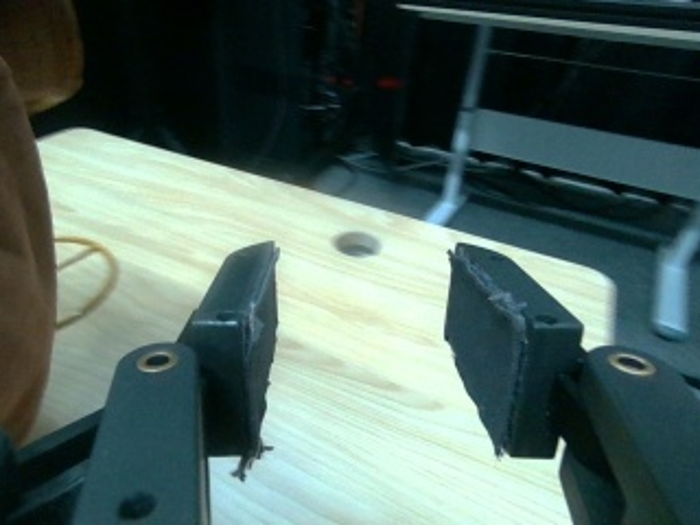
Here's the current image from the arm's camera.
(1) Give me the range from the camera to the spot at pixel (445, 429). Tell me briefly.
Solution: About 33 centimetres.
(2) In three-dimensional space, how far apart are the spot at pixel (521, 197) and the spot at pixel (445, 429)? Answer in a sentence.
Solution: I get 178 centimetres.
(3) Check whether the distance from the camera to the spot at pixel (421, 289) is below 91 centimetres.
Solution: yes
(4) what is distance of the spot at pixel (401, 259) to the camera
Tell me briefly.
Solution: Looks like 50 centimetres.
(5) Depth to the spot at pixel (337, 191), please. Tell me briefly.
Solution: 192 centimetres, roughly.
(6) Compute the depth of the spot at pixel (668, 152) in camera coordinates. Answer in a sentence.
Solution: I'd estimate 147 centimetres.
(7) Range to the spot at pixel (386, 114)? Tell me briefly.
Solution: Maybe 194 centimetres.
